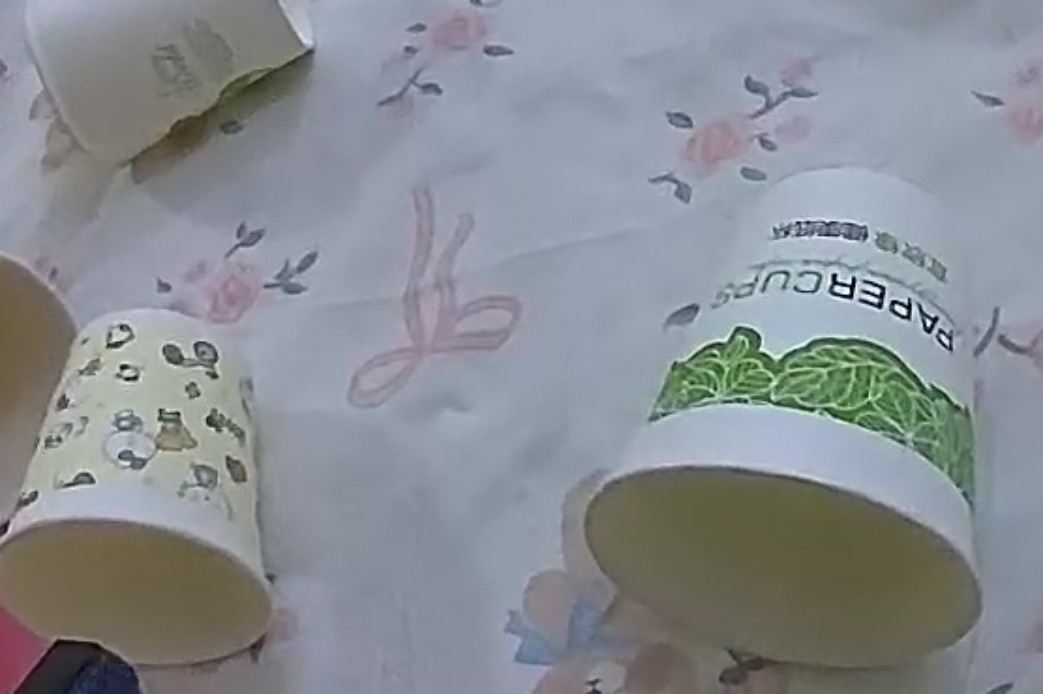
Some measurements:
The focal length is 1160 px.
> For the green-and-white cup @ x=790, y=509 to be kept by the crop, which half of the frame should be trimmed off, right or left?
Left
> If the robot turns its camera a little to the right, does the green-and-white cup move toward the middle of the view?
Yes
